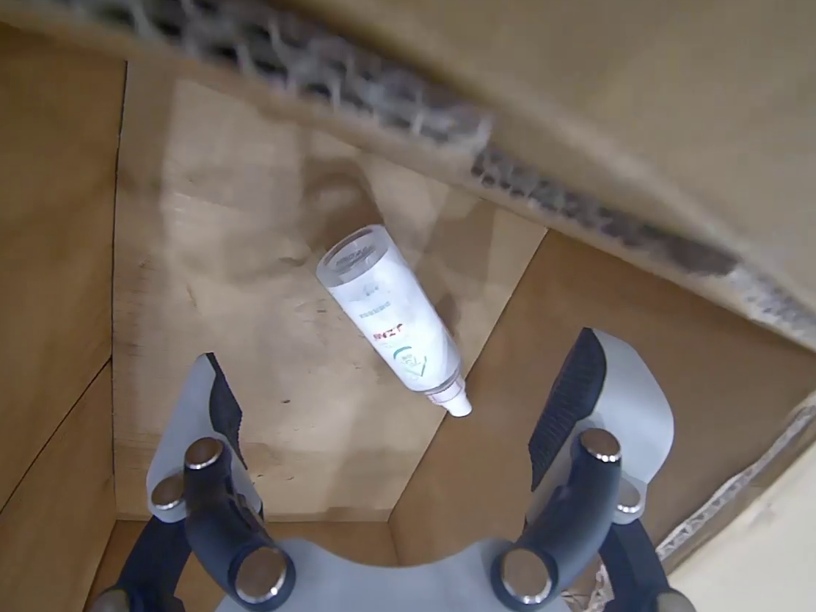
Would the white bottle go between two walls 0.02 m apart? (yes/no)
no
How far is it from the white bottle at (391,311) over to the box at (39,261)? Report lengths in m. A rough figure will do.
0.13
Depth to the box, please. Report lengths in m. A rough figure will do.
0.11
